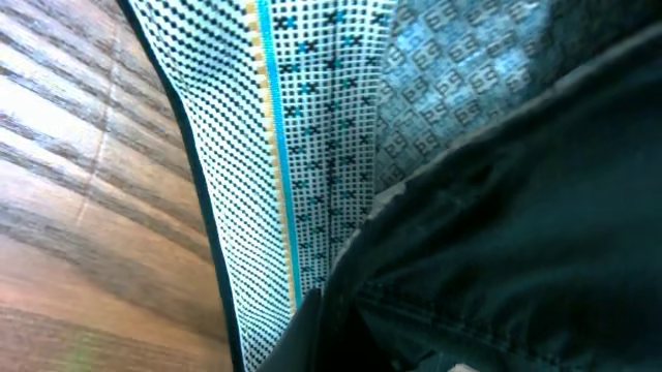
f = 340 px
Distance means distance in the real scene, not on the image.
The distance from the spot at (212,246) to the spot at (485,119) is 8.5 cm.
The distance from the spot at (293,62) to the spot at (425,120) is 3.8 cm.
The distance from the spot at (330,205) to the spot at (177,100) is 4.7 cm.
From the viewpoint of this photo, the spot at (212,246) is 9.7 cm away.
